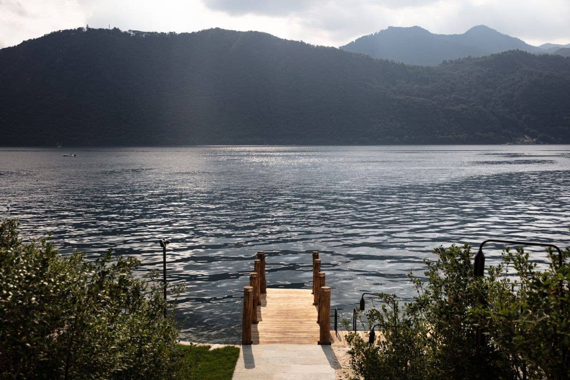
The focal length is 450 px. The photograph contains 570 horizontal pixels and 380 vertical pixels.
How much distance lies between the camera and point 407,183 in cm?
7275

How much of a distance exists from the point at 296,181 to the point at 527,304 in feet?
238

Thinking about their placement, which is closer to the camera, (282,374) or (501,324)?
(501,324)

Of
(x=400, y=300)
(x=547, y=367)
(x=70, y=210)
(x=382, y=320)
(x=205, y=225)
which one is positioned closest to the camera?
(x=547, y=367)

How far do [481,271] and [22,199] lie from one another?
56.3 meters

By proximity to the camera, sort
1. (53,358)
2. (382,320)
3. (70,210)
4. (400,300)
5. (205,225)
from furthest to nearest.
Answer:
(70,210) > (205,225) > (400,300) > (382,320) > (53,358)

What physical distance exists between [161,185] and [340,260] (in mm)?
51715

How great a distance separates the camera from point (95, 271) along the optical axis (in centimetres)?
779

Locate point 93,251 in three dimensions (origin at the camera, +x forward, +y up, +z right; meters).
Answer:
(28.20, -3.80, -11.93)

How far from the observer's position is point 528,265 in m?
6.20

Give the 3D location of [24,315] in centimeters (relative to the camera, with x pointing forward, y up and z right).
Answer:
(521, -144, -299)

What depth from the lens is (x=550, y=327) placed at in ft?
15.6

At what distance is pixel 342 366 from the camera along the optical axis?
11250 mm

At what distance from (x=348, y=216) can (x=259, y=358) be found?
3132 centimetres

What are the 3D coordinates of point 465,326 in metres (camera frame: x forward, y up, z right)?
(7.64, -2.30, 3.04)

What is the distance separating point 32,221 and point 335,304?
99.1 ft

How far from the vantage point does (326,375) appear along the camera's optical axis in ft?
35.0

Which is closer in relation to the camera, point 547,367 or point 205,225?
point 547,367

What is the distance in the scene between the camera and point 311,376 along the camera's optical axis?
34.4ft

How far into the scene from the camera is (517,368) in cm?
632

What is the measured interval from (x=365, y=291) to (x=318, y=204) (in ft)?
91.4

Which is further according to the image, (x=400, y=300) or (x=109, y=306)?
(x=400, y=300)

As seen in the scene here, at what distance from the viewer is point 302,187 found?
218 ft
